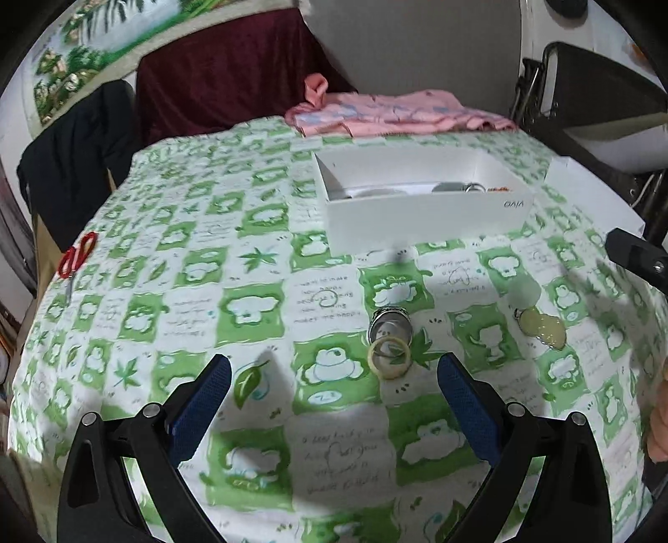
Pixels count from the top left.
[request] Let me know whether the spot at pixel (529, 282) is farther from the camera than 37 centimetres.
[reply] No
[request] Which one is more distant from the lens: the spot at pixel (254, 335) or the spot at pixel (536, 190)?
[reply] spot at pixel (536, 190)
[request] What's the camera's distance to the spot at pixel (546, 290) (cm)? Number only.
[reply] 15
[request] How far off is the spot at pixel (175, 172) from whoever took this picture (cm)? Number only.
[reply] 34
